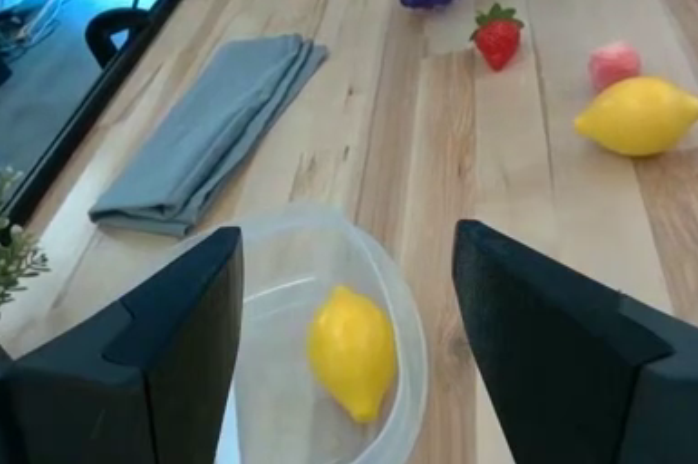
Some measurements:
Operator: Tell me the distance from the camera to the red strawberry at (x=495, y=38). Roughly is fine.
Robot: 44 centimeters
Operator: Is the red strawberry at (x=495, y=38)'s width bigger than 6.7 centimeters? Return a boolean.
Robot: false
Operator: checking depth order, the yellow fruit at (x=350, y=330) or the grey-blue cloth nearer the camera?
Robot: the yellow fruit
